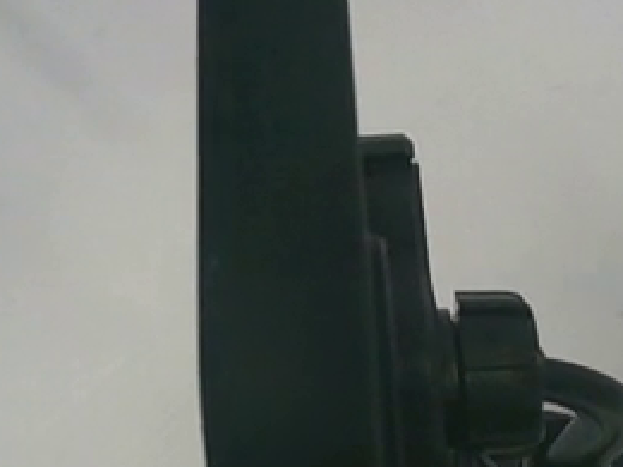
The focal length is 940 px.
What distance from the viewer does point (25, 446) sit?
36.4cm

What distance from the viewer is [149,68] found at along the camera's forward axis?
17.28 inches

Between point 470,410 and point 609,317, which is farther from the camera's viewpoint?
point 609,317

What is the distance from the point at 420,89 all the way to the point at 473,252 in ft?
0.27

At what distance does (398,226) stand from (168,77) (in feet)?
1.00

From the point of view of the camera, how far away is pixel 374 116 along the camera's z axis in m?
0.41

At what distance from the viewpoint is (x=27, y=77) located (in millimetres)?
446

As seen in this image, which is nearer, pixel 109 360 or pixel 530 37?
pixel 109 360

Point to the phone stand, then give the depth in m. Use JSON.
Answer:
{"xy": [418, 374], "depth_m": 0.130}

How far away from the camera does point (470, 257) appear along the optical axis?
14.77 inches

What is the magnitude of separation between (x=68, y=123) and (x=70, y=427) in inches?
5.51

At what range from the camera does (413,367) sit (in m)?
0.13

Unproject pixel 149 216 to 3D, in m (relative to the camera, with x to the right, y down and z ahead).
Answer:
(-0.067, -0.006, 0.404)

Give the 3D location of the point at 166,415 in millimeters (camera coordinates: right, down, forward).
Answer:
(-56, 71, 362)

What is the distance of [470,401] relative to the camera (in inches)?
5.49

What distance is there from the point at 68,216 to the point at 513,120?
193mm

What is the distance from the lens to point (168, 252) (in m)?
0.39
